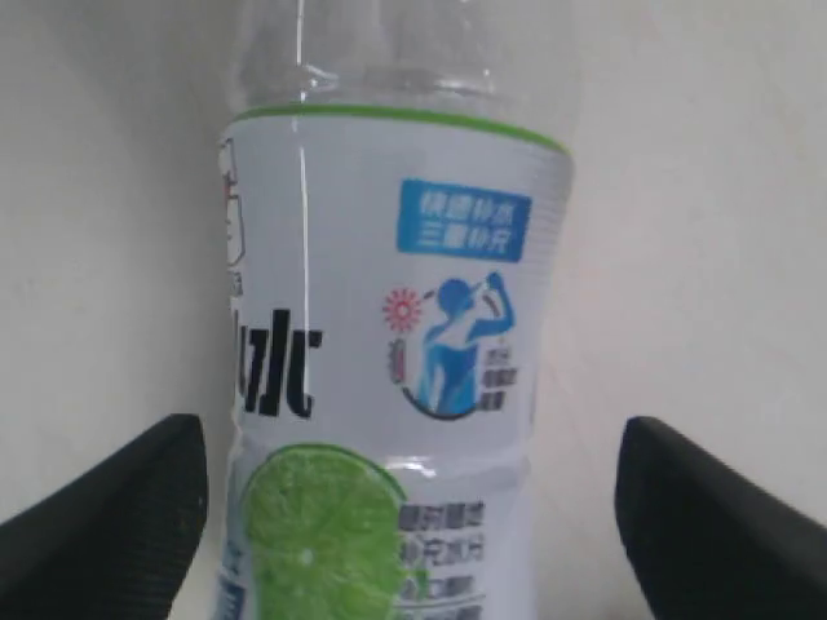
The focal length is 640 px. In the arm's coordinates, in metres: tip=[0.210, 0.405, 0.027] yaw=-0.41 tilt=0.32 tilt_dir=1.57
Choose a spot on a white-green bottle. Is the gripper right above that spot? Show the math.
White-green bottle: at (388, 323)
Spot straight below the gripper: (408, 454)
Error right in the image: about -0.002 m
Error up in the image: about 0.027 m
Image right, in the arm's axes = (cos(yaw), sin(yaw)) = (cos(-0.41), sin(-0.41)) = (0.917, -0.399)
Image up, in the arm's axes = (-sin(yaw), cos(yaw)) = (0.399, 0.917)
Move = error right * image right + error up * image up = -0.002 * (0.917, -0.399) + 0.027 * (0.399, 0.917) = (0.009, 0.026) m
Goal = tip + move = (0.210, 0.405) + (0.009, 0.026) = (0.219, 0.431) m
Distance to move = sqrt(0.009^2 + 0.026^2) = 0.028 m
Lined up (within 0.02 m)? 0.028 >= 0.02, so no
